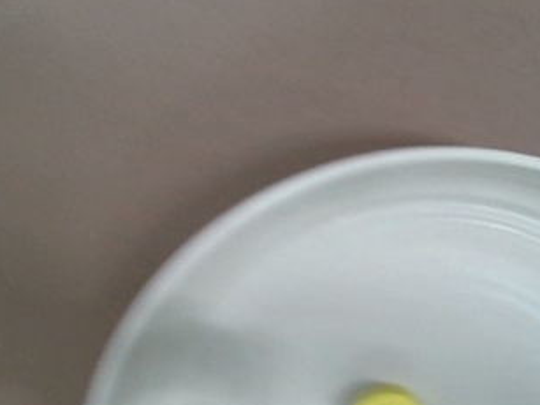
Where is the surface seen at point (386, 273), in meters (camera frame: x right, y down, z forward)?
(0.034, 0.021, 0.196)

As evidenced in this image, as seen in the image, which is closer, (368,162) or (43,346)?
(368,162)

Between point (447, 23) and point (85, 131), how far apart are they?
108mm

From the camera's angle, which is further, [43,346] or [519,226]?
[43,346]

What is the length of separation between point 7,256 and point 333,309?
98 mm

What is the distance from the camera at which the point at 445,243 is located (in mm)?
193

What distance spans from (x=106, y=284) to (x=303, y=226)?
0.204ft

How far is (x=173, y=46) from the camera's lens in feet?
0.644

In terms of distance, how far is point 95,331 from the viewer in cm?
20.8

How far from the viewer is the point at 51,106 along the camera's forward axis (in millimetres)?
201

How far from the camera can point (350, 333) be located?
7.83 inches

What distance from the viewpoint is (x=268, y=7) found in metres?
0.194

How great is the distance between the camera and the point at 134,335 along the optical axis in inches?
7.72

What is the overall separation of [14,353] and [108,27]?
4.00 inches

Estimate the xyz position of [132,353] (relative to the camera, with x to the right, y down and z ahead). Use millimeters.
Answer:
(-39, 44, 198)

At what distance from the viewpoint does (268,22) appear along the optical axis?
19.4 cm

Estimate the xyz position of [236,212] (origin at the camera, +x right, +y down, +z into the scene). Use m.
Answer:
(-0.009, 0.003, 0.190)

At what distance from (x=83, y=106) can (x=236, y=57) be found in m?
0.046

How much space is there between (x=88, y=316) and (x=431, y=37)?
130 millimetres

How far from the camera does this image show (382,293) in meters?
0.197
